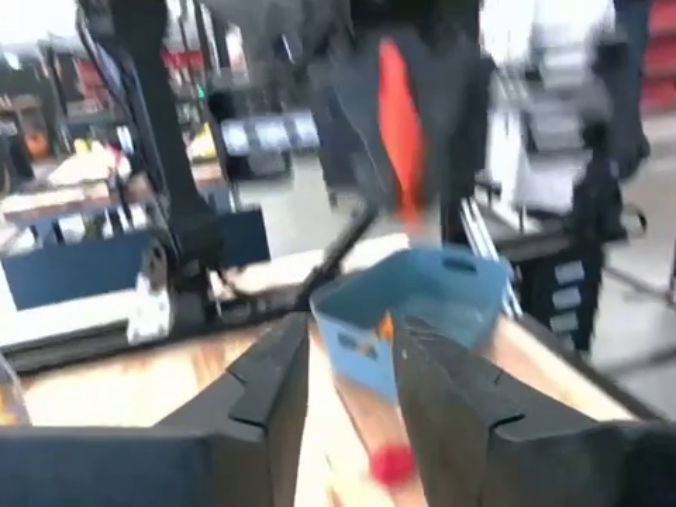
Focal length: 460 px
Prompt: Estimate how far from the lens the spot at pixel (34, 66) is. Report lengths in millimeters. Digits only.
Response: 4360

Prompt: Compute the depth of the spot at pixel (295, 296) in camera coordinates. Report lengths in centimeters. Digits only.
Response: 59.6

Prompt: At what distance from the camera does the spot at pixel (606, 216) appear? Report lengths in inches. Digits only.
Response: 27.0

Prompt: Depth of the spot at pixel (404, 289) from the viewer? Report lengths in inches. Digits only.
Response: 22.7

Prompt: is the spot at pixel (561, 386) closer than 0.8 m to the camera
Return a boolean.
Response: true

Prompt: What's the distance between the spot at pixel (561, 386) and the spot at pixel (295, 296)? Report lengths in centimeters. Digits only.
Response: 31.8

